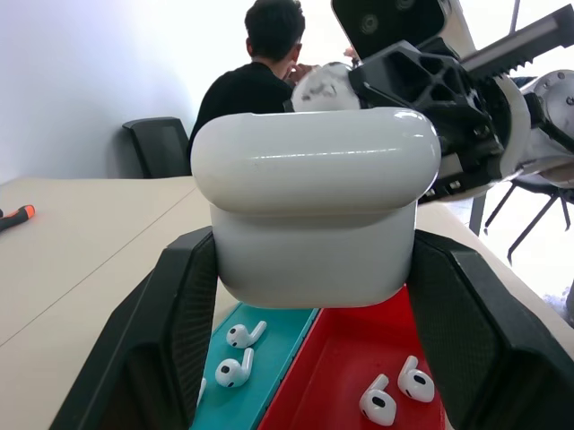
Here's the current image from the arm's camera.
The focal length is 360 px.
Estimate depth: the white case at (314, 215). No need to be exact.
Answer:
Approx. 8 centimetres
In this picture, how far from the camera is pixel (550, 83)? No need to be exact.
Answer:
Approx. 20 centimetres
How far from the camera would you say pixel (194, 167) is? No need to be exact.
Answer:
Approx. 8 centimetres
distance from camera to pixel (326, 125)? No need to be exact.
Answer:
Approx. 8 centimetres
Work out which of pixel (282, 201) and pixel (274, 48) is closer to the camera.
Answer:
Pixel (282, 201)
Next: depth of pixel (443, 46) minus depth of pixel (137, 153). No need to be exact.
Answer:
Approx. -92 centimetres
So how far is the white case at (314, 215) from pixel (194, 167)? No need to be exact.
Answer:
Approx. 3 centimetres
